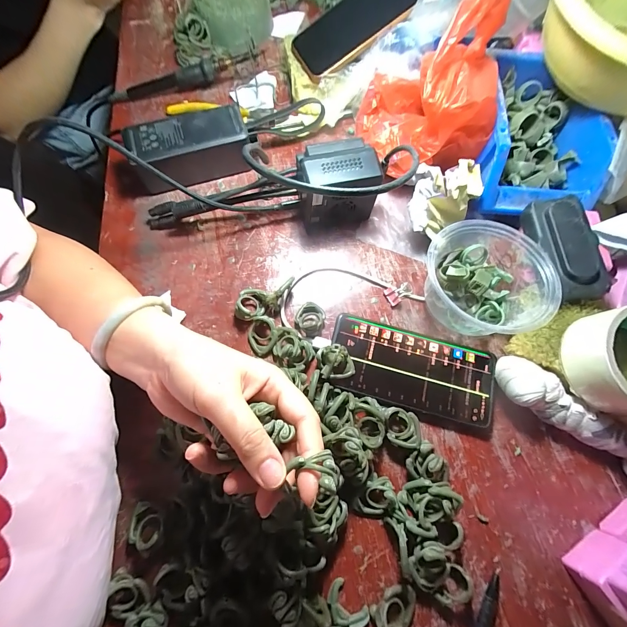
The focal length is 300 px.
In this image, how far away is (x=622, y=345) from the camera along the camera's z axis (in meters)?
0.271

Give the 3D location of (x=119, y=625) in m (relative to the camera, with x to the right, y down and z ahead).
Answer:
(-0.150, 0.242, 0.229)

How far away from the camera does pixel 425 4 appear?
1.081 ft

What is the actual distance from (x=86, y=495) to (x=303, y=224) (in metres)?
0.302

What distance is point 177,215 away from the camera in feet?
1.067

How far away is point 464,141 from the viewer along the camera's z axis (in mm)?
328

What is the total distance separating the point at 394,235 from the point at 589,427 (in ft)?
0.846

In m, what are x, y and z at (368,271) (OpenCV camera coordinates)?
(0.062, -0.047, 0.331)

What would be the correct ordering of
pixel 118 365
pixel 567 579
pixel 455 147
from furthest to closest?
pixel 455 147 > pixel 567 579 > pixel 118 365

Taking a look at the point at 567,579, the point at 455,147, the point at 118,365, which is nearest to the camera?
the point at 118,365

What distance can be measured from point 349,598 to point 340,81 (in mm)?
530

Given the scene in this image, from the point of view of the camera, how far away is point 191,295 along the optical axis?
31.5 cm

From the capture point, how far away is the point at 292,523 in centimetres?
21.6

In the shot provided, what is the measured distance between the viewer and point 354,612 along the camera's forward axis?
0.236 m

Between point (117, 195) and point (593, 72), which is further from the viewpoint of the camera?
point (117, 195)

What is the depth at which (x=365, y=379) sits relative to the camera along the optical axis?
283mm

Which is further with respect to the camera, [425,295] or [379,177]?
[425,295]

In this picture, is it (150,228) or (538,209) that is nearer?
(538,209)

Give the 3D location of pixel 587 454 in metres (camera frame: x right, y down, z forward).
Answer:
(0.257, 0.133, 0.277)

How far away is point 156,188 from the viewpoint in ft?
1.143

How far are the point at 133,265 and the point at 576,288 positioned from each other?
0.443 meters

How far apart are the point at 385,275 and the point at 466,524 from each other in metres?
0.243

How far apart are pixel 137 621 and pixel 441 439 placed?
0.284 m
